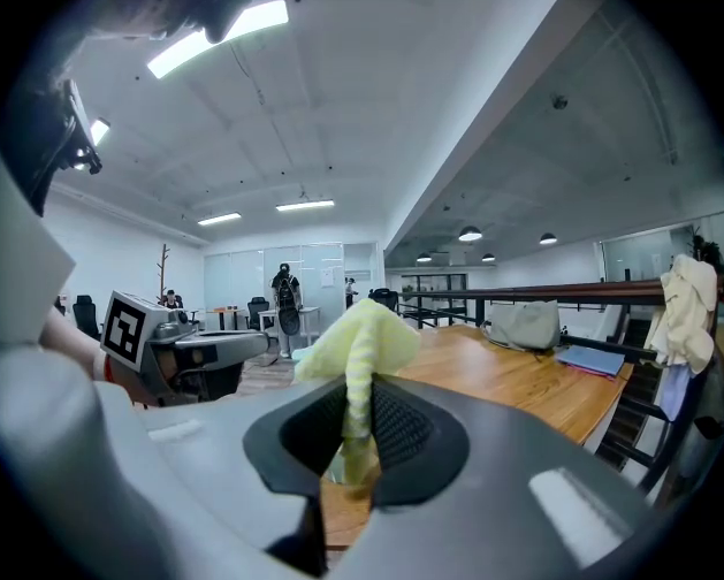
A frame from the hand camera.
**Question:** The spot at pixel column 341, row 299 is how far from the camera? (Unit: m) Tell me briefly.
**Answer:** Approximately 4.40 meters.

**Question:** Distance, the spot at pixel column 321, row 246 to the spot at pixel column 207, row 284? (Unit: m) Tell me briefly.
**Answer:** Best guess: 3.60 meters.

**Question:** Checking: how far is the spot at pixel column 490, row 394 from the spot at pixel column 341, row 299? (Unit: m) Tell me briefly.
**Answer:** approx 4.16 meters

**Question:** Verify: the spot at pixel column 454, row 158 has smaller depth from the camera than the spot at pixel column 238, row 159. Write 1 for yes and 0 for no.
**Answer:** 1

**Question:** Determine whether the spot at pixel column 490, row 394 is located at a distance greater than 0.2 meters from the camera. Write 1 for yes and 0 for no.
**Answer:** 1

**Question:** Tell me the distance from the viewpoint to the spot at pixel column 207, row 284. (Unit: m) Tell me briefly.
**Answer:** Looks like 4.09 meters.

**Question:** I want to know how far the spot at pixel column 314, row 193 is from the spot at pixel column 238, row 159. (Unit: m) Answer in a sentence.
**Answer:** My estimate is 1.94 meters.

